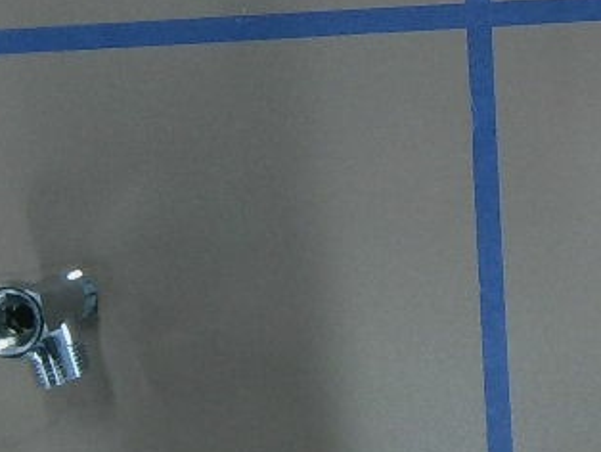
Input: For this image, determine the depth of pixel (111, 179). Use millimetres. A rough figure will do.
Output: 369
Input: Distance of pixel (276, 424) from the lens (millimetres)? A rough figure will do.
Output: 369
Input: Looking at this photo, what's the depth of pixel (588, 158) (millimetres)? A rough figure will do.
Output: 342
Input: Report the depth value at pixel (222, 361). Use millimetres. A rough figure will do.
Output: 369
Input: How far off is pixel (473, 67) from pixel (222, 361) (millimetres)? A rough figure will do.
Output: 156
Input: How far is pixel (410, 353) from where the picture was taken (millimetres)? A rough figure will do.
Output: 359
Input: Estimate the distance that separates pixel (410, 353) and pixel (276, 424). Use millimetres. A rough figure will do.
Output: 62
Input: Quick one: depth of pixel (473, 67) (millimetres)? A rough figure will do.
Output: 345
